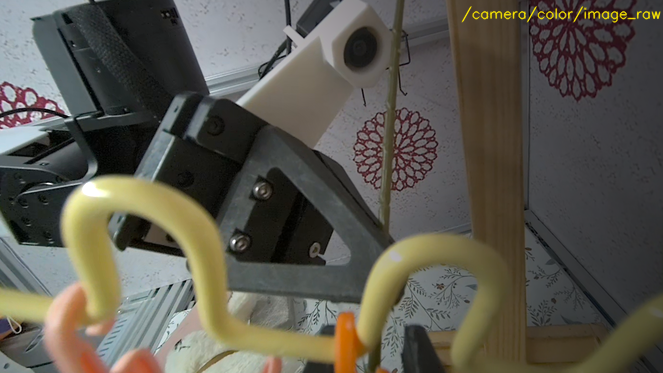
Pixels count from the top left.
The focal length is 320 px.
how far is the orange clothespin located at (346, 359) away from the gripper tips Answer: 3.2 cm
